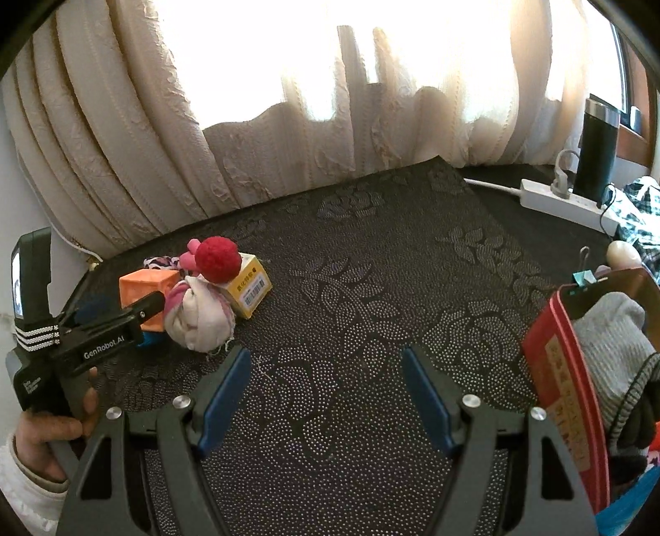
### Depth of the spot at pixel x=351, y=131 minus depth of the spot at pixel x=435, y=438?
27.1 centimetres.

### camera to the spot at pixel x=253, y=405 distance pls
Close to 16.6 centimetres.

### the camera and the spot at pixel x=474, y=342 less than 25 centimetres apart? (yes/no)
yes

